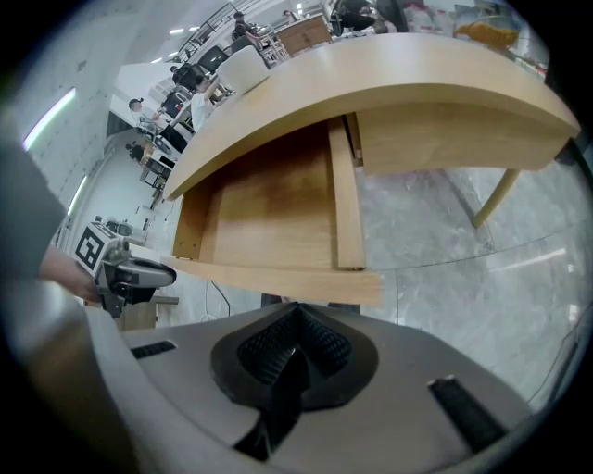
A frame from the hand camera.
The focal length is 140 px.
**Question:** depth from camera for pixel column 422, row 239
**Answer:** about 37.1 centimetres

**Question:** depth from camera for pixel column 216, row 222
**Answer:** about 29.3 centimetres

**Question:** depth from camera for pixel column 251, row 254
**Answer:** about 21.9 centimetres

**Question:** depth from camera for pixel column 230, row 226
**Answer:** about 26.4 centimetres

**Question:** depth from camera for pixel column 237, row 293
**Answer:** about 66.4 centimetres

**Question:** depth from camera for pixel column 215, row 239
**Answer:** about 28.0 centimetres

